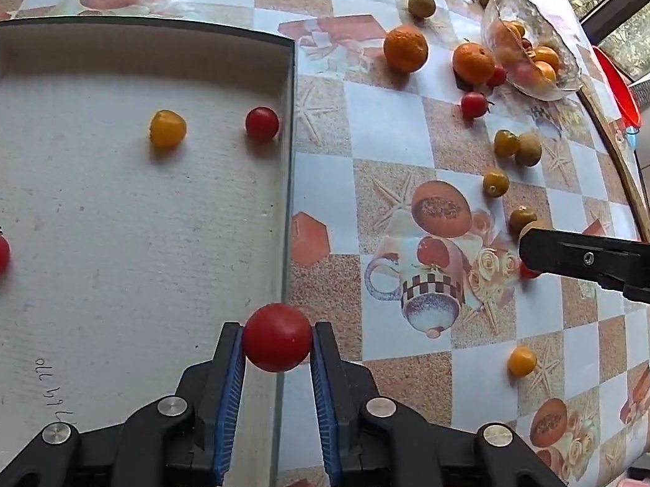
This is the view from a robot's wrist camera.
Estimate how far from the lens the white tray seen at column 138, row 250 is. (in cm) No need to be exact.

Around 19 cm.

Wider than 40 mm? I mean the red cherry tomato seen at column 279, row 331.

no

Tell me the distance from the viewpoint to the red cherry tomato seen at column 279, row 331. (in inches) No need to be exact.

Depth: 4 in.

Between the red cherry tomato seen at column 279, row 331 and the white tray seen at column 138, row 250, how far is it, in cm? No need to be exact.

I'd say 11 cm.

